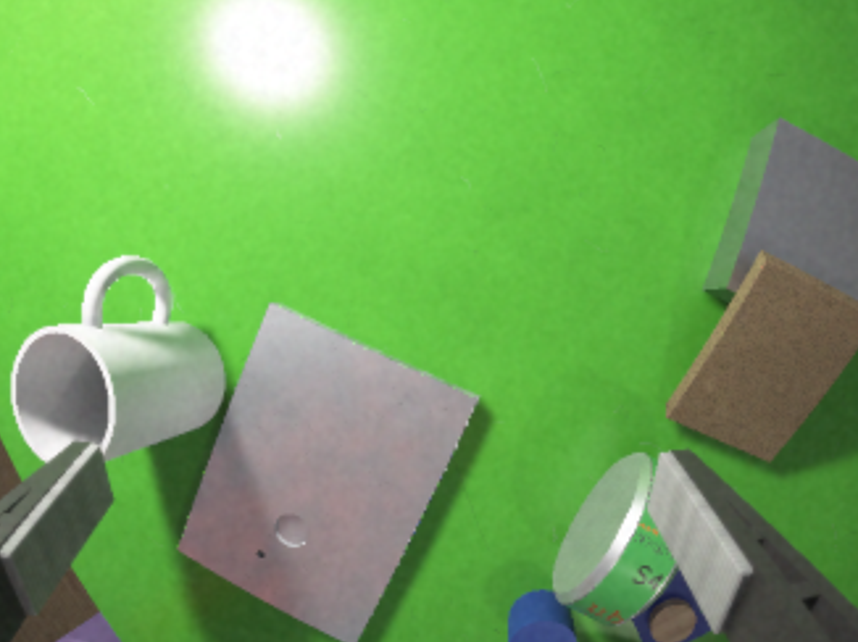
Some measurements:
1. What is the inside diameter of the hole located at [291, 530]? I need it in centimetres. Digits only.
2.1
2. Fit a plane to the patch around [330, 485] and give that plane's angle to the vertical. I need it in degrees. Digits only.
90
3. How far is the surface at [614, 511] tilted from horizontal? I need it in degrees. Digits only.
89
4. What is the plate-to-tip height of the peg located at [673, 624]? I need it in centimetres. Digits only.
0.8
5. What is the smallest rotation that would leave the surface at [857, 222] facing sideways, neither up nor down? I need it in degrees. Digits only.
90
